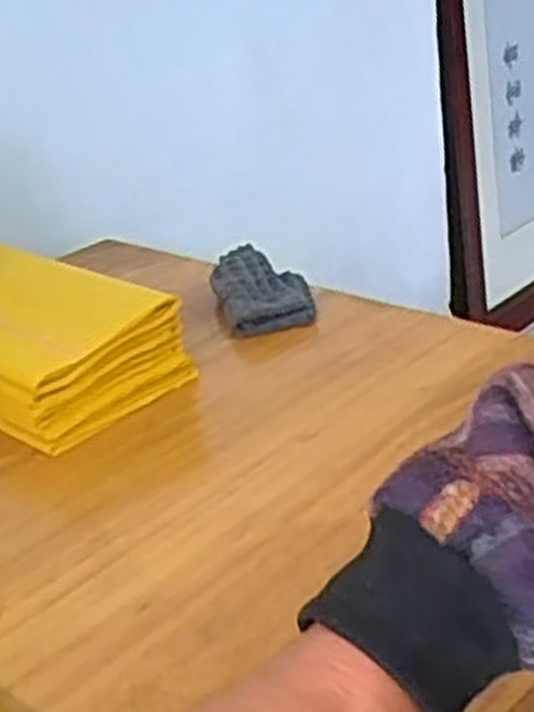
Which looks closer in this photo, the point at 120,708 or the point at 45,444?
the point at 120,708

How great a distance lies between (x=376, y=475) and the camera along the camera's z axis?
544 millimetres

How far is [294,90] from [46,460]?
73.4cm

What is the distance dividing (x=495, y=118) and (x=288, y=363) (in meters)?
1.030

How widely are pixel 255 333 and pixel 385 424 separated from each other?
0.548ft

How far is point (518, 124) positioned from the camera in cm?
160.6

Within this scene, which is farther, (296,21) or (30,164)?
(296,21)

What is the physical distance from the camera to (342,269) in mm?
1446

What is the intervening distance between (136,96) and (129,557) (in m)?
0.629

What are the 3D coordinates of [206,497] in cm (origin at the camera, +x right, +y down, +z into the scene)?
(-3.4, 7.9, 53.6)

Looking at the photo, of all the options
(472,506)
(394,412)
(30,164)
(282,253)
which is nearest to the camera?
(472,506)

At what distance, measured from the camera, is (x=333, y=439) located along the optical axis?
1.871ft

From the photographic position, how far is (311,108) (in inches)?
48.92

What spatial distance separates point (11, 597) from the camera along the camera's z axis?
1.593 ft

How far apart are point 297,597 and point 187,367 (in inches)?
9.66

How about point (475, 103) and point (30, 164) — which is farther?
point (475, 103)

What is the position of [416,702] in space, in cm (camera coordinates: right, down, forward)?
(4.5, 10.5, 28.6)

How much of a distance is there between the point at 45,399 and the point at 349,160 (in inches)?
33.99

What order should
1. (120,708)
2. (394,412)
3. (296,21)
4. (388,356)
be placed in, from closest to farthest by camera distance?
(120,708), (394,412), (388,356), (296,21)

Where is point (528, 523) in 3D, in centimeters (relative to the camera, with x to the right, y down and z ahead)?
(7.9, 5.1, 28.8)

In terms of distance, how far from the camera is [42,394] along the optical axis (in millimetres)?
579

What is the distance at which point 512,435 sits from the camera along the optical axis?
310mm

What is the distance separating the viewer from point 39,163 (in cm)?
100.3
